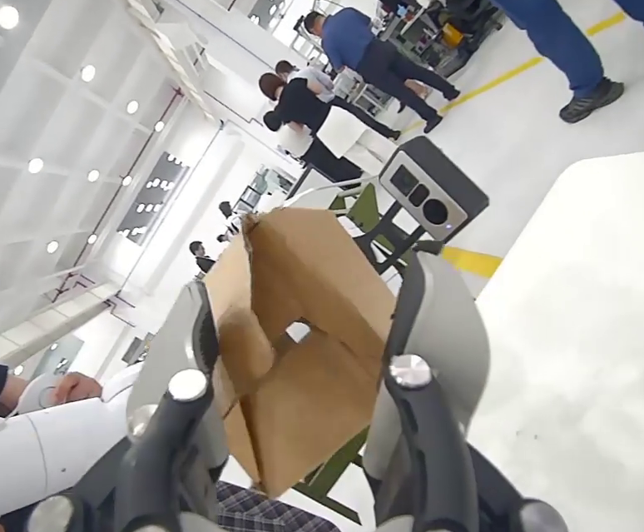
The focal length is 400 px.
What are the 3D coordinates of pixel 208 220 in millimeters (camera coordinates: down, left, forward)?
(-678, 1746, 5981)

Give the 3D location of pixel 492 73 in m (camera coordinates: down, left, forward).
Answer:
(-1.312, -1.159, 2.734)

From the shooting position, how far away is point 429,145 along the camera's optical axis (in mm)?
266

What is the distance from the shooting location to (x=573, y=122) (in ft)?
5.237

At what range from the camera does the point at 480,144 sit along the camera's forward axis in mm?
2297

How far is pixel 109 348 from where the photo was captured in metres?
5.604

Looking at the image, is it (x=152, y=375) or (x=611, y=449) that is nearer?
(x=152, y=375)

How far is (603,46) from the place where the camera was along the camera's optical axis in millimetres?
1687

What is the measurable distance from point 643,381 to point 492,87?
2715 millimetres

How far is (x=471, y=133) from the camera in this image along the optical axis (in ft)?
8.250

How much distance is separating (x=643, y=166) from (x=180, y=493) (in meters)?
0.557

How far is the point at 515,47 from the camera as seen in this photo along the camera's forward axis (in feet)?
8.557

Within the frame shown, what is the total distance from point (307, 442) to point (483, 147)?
239.9cm

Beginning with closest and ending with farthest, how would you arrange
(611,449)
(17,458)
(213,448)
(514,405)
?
(213,448) → (611,449) → (17,458) → (514,405)

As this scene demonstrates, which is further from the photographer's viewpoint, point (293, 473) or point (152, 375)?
point (293, 473)

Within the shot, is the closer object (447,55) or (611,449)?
(611,449)

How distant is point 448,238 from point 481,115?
260.6 centimetres

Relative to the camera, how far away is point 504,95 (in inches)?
93.04

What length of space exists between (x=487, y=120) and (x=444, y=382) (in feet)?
8.672

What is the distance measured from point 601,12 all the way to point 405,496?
2.525 m

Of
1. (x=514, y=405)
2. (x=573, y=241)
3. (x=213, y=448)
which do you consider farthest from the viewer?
(x=573, y=241)

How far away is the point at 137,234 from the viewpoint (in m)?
5.944

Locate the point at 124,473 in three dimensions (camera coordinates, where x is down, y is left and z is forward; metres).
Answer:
(0.038, 0.036, 0.068)
